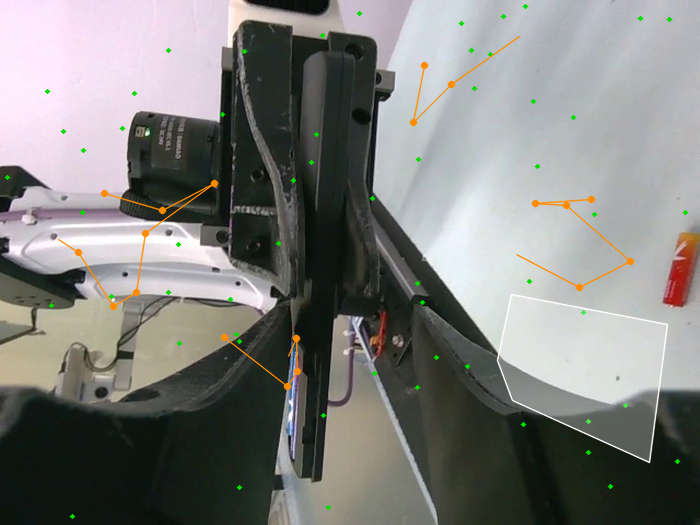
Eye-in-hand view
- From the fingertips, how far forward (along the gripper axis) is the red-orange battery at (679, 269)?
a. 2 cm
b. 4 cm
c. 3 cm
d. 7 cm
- d.
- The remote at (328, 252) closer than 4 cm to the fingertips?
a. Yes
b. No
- a.
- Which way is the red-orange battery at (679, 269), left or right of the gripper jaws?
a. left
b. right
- b.
